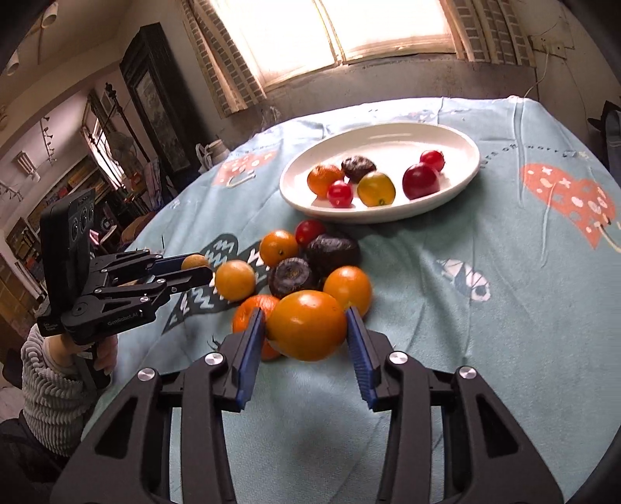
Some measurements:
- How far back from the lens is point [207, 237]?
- roughly 33.5cm
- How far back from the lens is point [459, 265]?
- roughly 15.1cm
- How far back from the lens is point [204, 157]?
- roughly 102.1cm
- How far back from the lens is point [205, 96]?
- roughly 127.2cm
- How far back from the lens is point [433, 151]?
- roughly 22.9cm
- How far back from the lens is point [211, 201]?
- roughly 41.8cm
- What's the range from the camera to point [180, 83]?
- roughly 118.0cm
